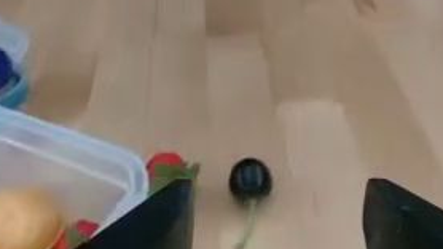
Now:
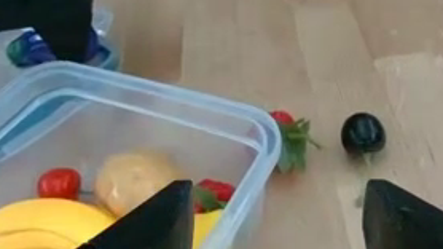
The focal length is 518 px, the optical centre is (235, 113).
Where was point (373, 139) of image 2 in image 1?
[259, 185]
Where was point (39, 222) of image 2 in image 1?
out of view
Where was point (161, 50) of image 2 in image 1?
[72, 80]
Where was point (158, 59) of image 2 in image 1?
[67, 90]
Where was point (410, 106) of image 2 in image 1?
[303, 152]
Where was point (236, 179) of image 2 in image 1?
hidden
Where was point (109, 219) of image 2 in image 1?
out of view
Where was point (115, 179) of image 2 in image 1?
out of view
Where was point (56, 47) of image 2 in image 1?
moved
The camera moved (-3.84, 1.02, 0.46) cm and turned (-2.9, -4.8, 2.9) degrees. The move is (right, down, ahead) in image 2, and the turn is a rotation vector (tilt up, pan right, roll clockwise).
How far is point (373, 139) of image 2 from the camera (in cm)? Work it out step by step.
Match in image 1: (259, 185)
Lens distortion: small
Without the rotation = (259, 185) rotated by (2.9, 4.8, -2.9) degrees = (305, 156)
Shift in x = 305 − 373 = -68 px
Pixels from centre = 305 − 235 = 70 px
Depth = (focal length × move right − pixels from centre × move ahead) / shift = (518 × (-3.84) − 70 × 0.46) / (-68) = (-1989.12 − 32.2) / (-68) = -2021.32 / (-68) = 29.7 cm
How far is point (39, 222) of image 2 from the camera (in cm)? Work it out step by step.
Match in image 1: out of view, so can't triangulate
Estimated depth ≈ 26.5 cm
